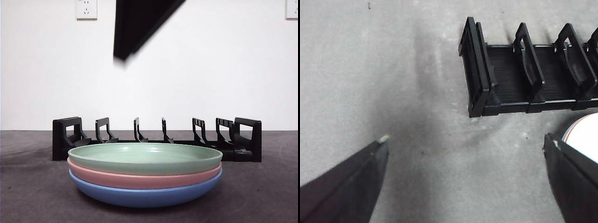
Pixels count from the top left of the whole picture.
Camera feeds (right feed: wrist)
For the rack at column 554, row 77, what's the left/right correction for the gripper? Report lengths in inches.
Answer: Right: 5.3 in
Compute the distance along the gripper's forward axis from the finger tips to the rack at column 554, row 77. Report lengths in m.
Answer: Around 0.303 m
